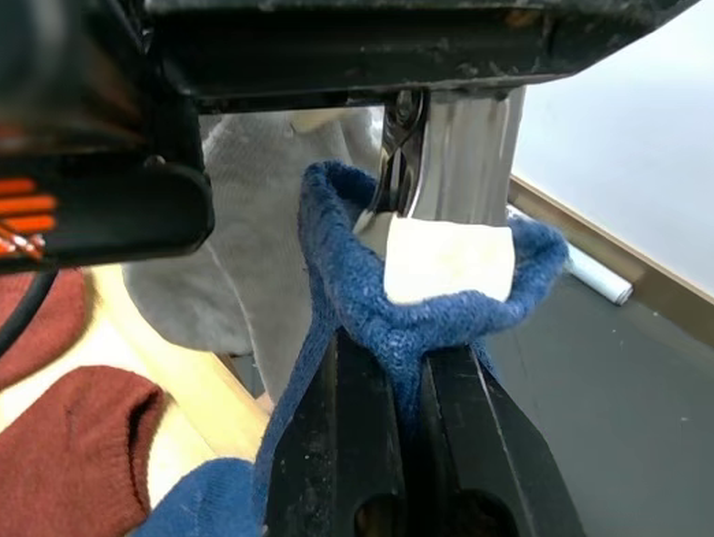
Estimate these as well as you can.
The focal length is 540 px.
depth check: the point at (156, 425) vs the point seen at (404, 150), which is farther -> The point at (156, 425).
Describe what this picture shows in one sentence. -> A close-up from a gripper's camera shows a blue knitted sock held open by the gripper, with grey, rust-red and blue fabric items lying on a pale wooden surface behind it.
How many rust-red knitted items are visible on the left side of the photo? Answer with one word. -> Two
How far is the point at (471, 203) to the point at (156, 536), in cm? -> Approx. 24.8 cm.
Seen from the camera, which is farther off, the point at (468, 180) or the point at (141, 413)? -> The point at (141, 413).
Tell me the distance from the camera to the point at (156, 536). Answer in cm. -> Approx. 25.0 cm.
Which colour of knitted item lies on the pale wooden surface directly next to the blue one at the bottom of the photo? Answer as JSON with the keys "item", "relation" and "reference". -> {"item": "rust-red knitted item", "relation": "next to", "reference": "blue knitted item"}
